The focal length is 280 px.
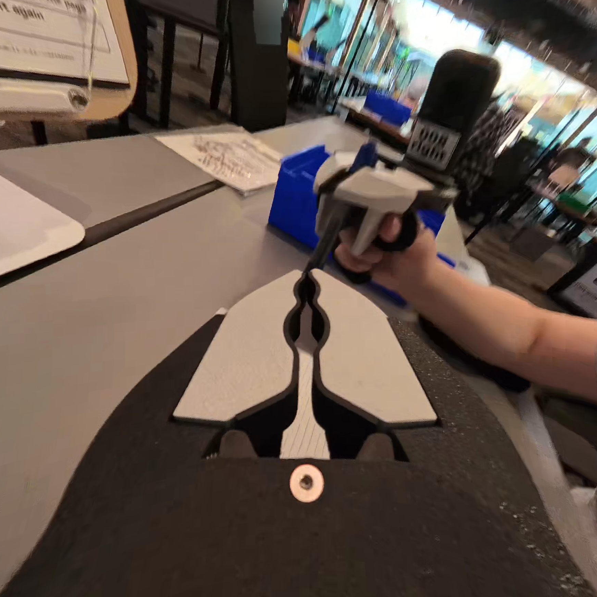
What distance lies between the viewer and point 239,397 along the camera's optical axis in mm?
70

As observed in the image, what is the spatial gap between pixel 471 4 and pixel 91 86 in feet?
22.00

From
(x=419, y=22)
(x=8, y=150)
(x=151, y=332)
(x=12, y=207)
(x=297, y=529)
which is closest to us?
(x=297, y=529)

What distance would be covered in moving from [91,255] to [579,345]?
533 mm

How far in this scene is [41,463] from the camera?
6.69 inches

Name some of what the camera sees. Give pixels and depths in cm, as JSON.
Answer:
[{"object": "pen", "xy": [322, 248], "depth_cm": 18.2}, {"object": "blue bin", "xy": [294, 202], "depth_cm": 40.2}, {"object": "printed sheet", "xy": [229, 159], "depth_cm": 55.6}]

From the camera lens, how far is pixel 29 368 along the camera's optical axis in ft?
0.65

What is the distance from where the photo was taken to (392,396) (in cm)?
6.9

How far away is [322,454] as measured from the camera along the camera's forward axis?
0.23m

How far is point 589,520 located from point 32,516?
21.54 inches

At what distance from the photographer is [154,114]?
2.35 m

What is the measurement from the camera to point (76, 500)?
53 millimetres

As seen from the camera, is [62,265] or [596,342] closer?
[62,265]

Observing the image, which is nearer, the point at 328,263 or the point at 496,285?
the point at 328,263

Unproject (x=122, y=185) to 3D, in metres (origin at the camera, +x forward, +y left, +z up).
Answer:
(0.374, 0.232, 0.151)

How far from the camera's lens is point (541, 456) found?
0.32 metres

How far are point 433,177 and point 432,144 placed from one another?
0.153ft

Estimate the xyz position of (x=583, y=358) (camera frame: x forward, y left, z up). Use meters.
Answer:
(0.299, -0.322, -0.066)
